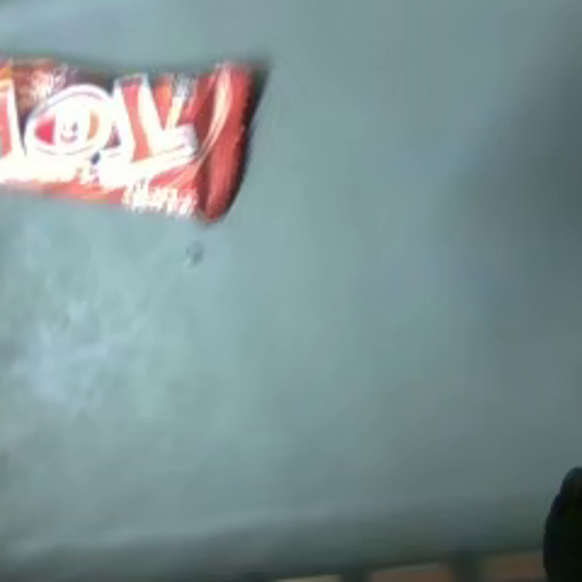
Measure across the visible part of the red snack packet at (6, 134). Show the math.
True size ≈ 4.6 cm
Edge pixels: (1, 185), (15, 60)
Apparent size = √((15 - 1)² + (185 - 60)²) = 126 px
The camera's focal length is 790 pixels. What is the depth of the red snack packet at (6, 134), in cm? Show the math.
Depth = focal length · true size / apparent size = 790 · 4.6 / 126 = 28.8 cm
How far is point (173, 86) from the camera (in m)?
0.27
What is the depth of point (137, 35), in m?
0.28
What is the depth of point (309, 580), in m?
0.27
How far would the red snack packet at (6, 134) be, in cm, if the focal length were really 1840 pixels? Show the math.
Depth = focal length · true size / apparent size = 1840 · 4.6 / 126 = 67.2 cm
